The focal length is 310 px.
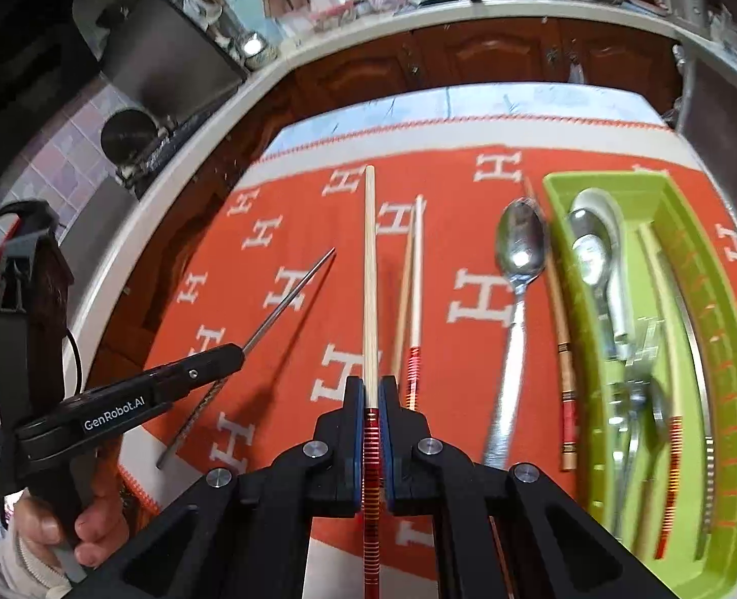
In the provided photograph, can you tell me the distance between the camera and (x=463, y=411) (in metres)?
0.175

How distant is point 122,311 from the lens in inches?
14.30

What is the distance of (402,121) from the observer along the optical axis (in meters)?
0.388

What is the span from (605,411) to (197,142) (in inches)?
25.45

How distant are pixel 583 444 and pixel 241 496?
0.173m

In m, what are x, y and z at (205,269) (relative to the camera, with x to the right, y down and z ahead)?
(-0.213, -0.042, 0.370)

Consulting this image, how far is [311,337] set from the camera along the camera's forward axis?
247 millimetres

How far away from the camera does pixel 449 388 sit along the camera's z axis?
0.186 meters

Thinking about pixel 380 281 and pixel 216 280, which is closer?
pixel 380 281

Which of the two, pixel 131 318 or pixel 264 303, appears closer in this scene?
pixel 264 303

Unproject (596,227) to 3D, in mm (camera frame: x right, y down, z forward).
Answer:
(162, -53, 176)

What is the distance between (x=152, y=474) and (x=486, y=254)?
15.42 inches

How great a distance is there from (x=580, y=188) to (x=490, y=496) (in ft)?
0.712

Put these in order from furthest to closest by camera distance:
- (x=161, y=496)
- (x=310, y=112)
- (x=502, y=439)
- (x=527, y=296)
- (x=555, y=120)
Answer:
(x=310, y=112)
(x=555, y=120)
(x=161, y=496)
(x=527, y=296)
(x=502, y=439)

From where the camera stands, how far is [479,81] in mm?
621

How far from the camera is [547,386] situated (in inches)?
6.36

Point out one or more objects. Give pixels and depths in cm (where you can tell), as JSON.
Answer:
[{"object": "green tray", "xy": [608, 181], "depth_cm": 17.0}, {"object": "pale wooden chopstick", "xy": [370, 268]}, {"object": "spoon", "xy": [519, 252], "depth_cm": 19.9}, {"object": "metal chopstick", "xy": [293, 293]}, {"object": "brown chopstick", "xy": [563, 349], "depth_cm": 16.4}]

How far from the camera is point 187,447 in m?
0.237
